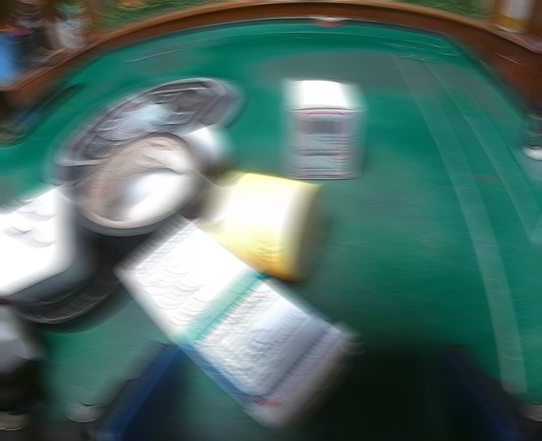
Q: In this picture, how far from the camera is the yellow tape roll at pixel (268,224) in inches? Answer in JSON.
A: {"answer_in": 4.3}
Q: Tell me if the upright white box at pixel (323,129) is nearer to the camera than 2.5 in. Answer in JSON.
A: {"answer": false}
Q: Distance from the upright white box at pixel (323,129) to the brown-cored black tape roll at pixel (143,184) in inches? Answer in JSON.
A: {"answer_in": 3.7}
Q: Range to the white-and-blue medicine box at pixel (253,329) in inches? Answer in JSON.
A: {"answer_in": 3.2}
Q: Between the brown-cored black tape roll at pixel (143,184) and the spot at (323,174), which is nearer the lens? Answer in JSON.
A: {"answer": "brown-cored black tape roll at pixel (143,184)"}
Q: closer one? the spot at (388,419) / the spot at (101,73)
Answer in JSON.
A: {"answer": "spot at (388,419)"}
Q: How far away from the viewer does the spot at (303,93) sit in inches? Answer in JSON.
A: {"answer_in": 5.9}
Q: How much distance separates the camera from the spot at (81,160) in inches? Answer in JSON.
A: {"answer_in": 9.1}
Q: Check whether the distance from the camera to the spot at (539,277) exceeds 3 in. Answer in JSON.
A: {"answer": true}
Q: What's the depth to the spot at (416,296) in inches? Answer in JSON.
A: {"answer_in": 4.7}
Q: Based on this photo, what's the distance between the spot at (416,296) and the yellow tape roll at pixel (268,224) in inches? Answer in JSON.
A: {"answer_in": 2.8}
